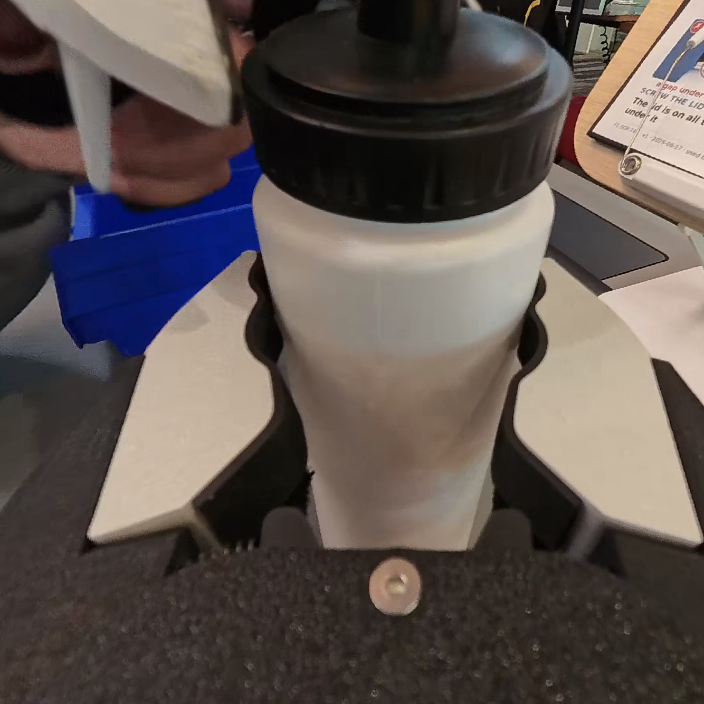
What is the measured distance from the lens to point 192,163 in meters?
0.157

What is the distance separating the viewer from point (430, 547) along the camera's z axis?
0.159 meters

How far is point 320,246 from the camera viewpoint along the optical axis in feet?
0.256

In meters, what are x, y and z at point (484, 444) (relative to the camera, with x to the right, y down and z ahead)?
(0.040, 0.026, 0.127)

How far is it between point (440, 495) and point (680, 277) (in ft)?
1.183

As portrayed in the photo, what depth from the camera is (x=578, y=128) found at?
0.264 meters

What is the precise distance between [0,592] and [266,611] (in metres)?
0.034

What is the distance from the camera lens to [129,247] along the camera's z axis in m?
0.258

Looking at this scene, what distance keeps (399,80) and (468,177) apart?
0.061ft

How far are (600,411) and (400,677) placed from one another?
52 millimetres

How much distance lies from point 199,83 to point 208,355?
0.051 meters

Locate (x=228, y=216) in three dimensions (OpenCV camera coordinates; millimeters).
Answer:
(-76, -88, 269)

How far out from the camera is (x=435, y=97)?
0.058 metres

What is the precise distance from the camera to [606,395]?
7.6 cm

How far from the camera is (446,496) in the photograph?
0.137m

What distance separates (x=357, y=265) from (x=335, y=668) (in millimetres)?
55

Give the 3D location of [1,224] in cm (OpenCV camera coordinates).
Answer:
(-16.1, -6.2, 21.2)

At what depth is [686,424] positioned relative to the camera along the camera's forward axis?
7.0cm
